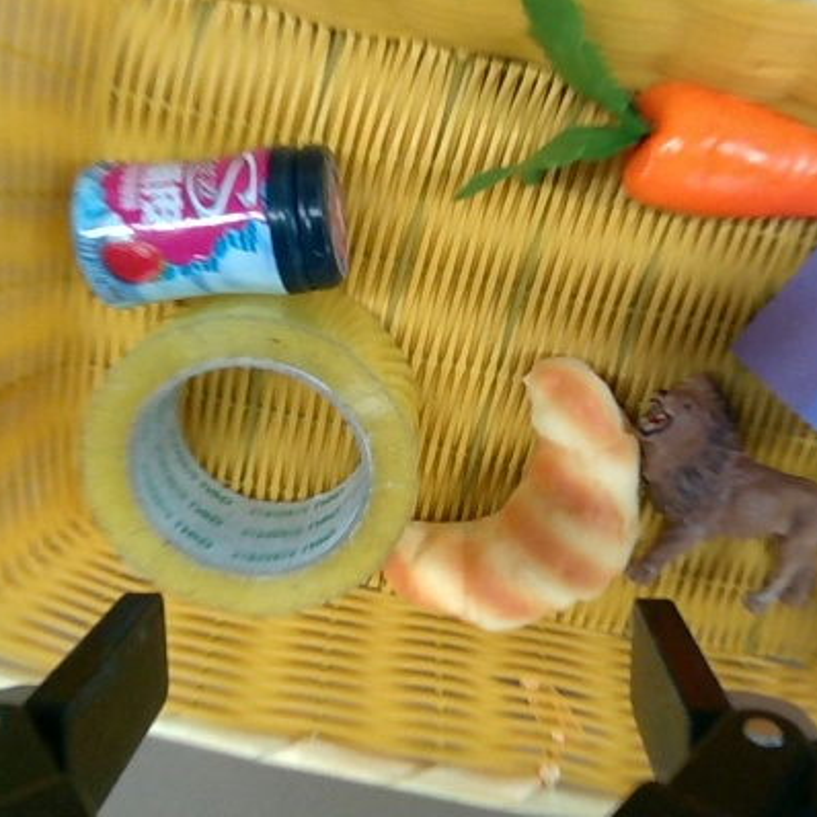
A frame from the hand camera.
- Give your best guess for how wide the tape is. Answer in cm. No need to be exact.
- ~11 centimeters
